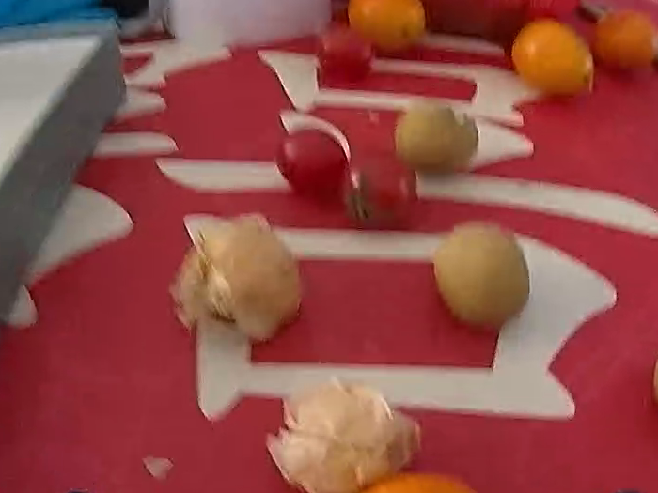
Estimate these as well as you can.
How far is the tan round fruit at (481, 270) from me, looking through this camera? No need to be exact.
14 centimeters

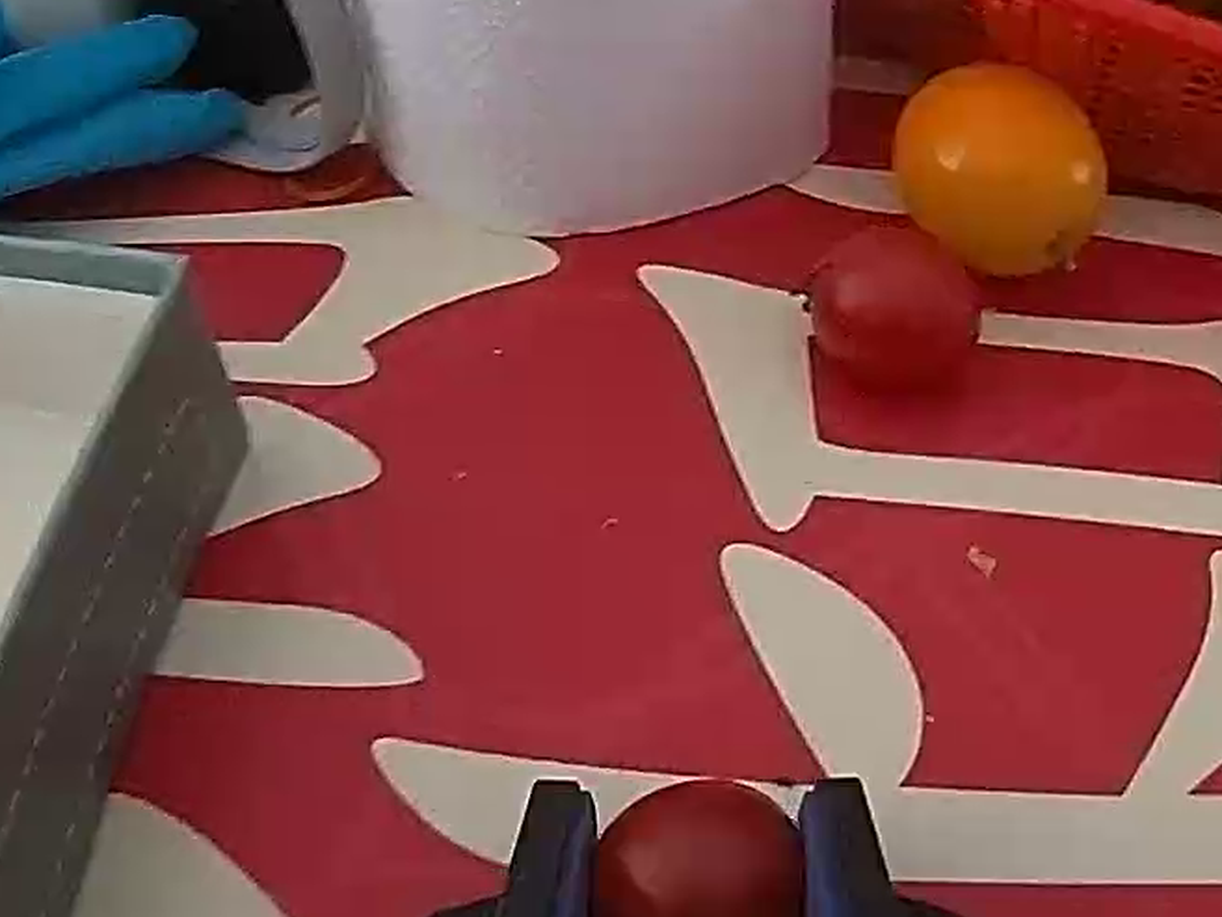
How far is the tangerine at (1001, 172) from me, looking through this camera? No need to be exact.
16 centimeters

